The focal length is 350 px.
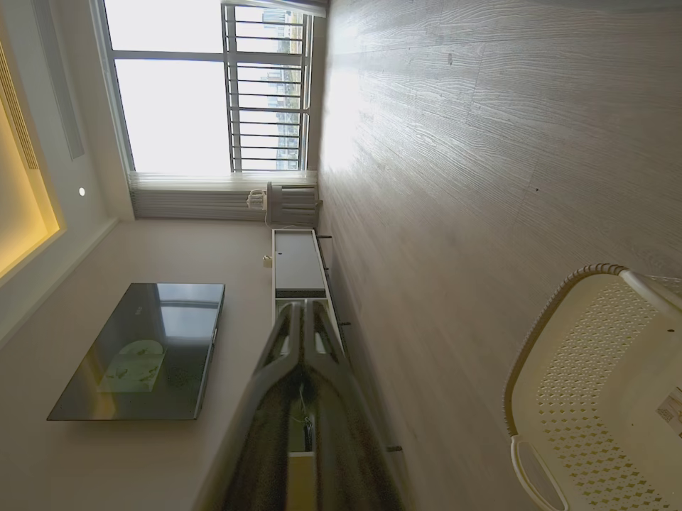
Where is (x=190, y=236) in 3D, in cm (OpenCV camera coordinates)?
(-140.1, -17.7, 312.8)

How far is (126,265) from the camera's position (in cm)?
269.4

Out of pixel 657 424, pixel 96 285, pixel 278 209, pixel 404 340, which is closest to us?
pixel 657 424

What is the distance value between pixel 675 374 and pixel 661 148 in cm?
27.8

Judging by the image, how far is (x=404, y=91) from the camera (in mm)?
1310

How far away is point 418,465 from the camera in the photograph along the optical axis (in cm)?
125.6

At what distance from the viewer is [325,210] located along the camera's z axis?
3086mm

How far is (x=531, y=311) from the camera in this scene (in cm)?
71.0

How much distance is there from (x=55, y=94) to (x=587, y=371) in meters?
4.068

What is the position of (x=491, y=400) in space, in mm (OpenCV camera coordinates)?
(341, 331, 837)

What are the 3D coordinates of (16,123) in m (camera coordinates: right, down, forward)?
(-2.590, -1.067, 2.449)

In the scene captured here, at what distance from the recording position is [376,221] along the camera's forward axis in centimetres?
167.9

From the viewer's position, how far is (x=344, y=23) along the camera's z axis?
2243 mm

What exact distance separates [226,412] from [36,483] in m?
0.815

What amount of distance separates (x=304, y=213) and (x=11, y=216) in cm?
237.7

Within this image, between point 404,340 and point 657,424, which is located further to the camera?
point 404,340

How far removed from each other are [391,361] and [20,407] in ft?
6.094

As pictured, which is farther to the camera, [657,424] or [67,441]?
[67,441]

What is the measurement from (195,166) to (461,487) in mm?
3637

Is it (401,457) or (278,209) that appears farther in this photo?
(278,209)

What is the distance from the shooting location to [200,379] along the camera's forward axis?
5.506ft

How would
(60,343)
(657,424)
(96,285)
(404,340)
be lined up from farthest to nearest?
1. (96,285)
2. (60,343)
3. (404,340)
4. (657,424)

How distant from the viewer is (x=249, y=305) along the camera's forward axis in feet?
7.530
